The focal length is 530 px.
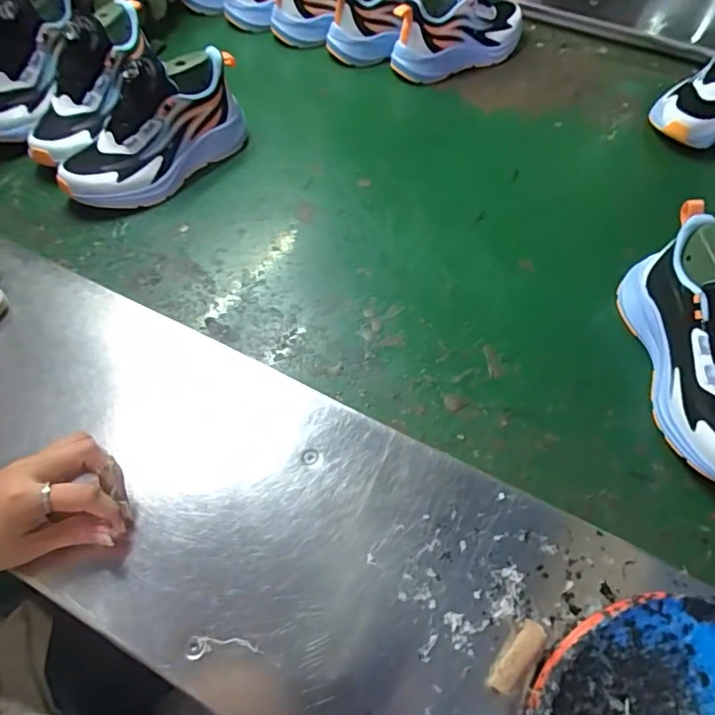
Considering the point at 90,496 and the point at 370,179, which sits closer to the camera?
the point at 90,496

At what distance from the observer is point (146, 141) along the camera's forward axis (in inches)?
23.55

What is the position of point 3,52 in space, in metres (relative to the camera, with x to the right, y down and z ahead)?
(-0.434, -0.375, 0.647)

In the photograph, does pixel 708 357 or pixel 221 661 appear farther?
pixel 708 357

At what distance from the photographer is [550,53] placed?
0.831 meters

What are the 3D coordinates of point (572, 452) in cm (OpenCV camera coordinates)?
(19.2, 8.5, 47.0)

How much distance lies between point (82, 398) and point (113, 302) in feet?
0.351

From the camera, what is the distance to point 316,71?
0.801 m

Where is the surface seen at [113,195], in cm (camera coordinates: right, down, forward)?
(-27.8, -18.5, 60.1)

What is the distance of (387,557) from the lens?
39.2cm

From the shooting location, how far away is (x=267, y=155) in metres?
0.690

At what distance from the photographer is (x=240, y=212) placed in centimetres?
63.1

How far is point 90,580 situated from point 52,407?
0.155 metres

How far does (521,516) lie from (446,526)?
6.0 centimetres

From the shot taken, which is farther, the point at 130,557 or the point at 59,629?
the point at 59,629

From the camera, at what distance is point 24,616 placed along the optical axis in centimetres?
44.4

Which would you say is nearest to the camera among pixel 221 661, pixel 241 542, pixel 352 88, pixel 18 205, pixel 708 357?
pixel 221 661

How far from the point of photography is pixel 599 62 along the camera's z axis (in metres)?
0.818

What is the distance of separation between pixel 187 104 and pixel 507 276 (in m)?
0.418

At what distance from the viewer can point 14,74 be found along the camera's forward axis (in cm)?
64.3

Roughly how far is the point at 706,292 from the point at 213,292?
46.4 centimetres

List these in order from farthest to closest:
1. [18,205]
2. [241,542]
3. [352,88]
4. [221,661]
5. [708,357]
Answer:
[352,88], [18,205], [708,357], [241,542], [221,661]

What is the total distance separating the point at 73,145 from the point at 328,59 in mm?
397
